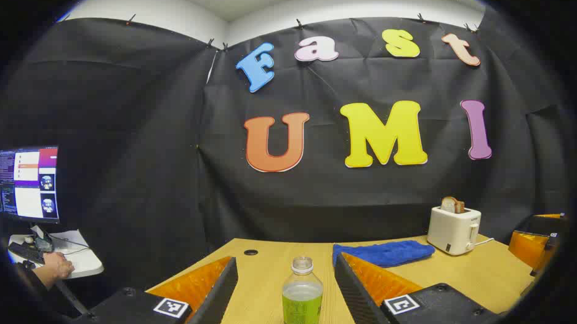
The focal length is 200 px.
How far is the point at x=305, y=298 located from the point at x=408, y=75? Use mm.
roughly 891 mm
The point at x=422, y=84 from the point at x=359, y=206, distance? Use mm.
roughly 625 mm
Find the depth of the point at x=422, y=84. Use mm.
roughly 620 mm
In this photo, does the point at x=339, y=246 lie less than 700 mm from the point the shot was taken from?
yep
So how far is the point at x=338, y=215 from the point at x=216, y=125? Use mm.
roughly 635 mm
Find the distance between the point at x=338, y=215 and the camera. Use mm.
roughly 637 mm
